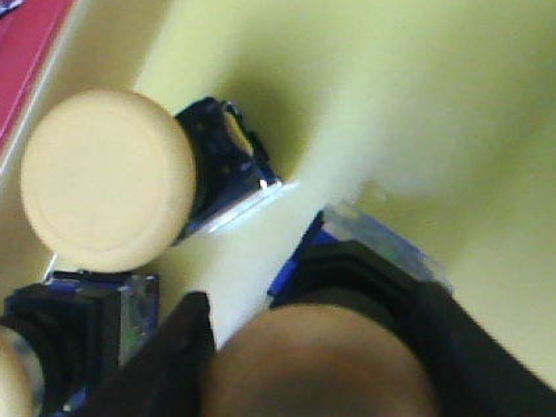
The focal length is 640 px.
Q1. Width of the yellow button at column 109, row 167 greater than 1.5 cm?
A1. Yes

